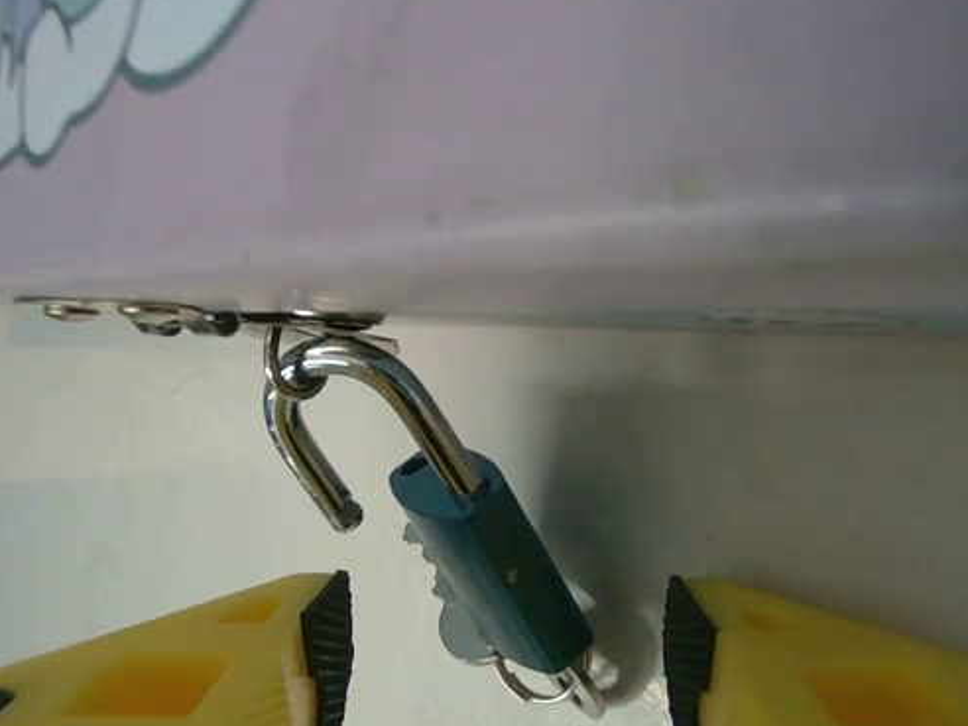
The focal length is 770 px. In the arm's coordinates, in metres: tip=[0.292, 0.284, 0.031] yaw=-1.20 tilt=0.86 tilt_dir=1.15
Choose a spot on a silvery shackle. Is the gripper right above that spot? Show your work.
Silvery shackle: pixel (439, 441)
Spot straight below the gripper: (511, 612)
Error right in the image ≈ -0.001 m
Error up in the image ≈ 0.021 m
Image right, in the arm's axes = (cos(yaw), sin(yaw)) = (cos(-1.20), sin(-1.20)) = (0.362, -0.932)
Image up, in the arm's axes = (-sin(yaw), cos(yaw)) = (0.932, 0.362)
Move = error right × image right + error up × image up = -0.001 × (0.362, -0.932) + 0.021 × (0.932, 0.362) = (0.019, 0.009) m
Goal = tip + move = (0.292, 0.284) + (0.019, 0.009) = (0.311, 0.293) m
Distance to move = √(0.019² + 0.009²) = 0.021 m
Lined up (within 0.02 m)? 0.021 ≥ 0.02, so no
